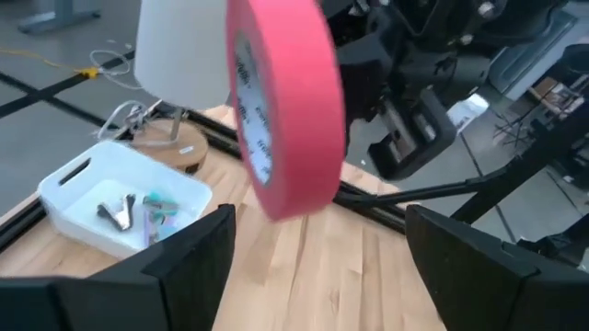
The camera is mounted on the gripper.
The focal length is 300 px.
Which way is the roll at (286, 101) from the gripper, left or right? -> left
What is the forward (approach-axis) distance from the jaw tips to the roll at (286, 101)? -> 0.011m or so.
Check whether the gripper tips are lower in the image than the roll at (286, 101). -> Yes.
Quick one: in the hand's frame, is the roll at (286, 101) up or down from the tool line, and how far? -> It's 0.041m up.
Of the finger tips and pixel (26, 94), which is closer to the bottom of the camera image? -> The finger tips are nearer the bottom of the camera image than pixel (26, 94).
